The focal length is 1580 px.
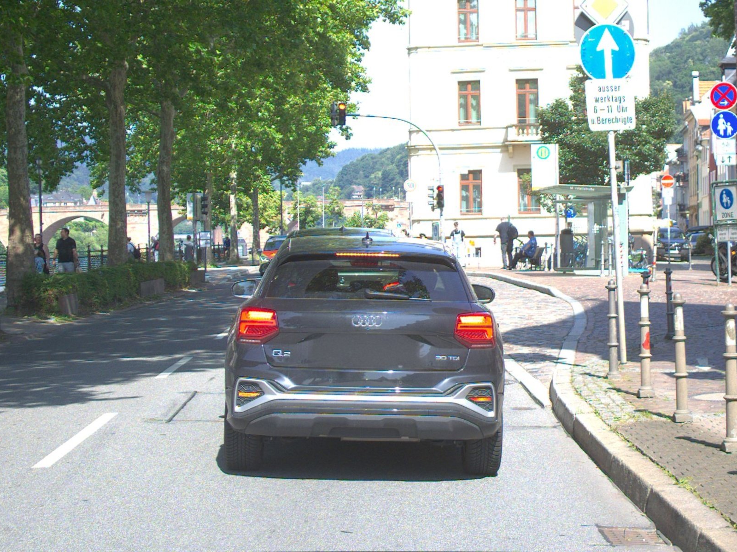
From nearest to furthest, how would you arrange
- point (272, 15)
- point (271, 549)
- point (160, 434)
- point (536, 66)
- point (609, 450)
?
point (271, 549), point (609, 450), point (160, 434), point (272, 15), point (536, 66)

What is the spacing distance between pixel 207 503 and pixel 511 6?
6591 centimetres

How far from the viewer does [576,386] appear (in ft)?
46.4

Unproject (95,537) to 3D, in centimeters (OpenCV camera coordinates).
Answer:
(-139, 132, 803)

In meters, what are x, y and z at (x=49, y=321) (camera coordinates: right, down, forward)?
(-5.98, 0.84, 29.64)

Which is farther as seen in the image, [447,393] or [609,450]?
[609,450]

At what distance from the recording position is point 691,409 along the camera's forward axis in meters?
11.9

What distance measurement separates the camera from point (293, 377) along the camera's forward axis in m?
9.55

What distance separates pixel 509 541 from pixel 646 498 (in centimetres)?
128

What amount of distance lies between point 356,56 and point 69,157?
1169 cm

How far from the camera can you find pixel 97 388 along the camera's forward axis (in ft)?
52.0

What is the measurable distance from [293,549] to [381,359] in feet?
6.75

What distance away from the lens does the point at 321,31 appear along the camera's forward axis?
133 ft

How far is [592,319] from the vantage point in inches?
988

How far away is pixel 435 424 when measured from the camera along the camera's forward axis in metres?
9.51

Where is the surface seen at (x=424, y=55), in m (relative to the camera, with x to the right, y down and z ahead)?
(2.60, -10.27, 74.05)

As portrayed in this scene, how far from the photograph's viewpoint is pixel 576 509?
9.19 metres

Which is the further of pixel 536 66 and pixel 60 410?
pixel 536 66

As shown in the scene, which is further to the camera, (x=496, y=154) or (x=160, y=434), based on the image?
(x=496, y=154)

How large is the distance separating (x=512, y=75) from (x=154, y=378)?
58146 millimetres

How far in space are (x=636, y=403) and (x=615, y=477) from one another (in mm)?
2244

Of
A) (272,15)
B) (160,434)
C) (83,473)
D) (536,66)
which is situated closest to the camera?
(83,473)

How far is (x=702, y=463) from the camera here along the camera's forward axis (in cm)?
953
